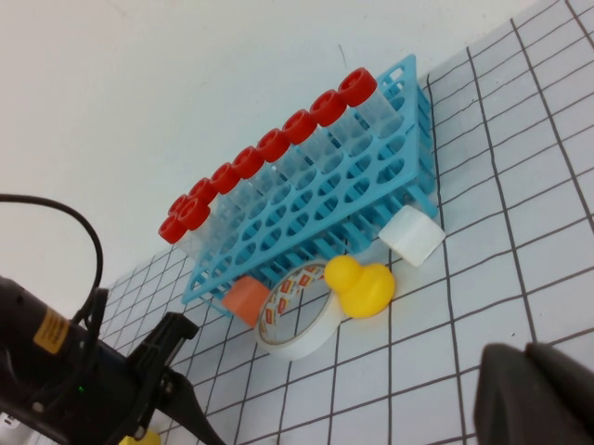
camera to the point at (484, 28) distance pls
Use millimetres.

550 millimetres

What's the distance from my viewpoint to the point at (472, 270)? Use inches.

14.3 inches

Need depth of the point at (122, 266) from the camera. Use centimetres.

81.9 centimetres

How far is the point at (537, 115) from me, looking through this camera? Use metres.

0.421 metres

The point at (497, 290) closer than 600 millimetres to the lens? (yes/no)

yes

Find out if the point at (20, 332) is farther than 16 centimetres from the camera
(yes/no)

yes

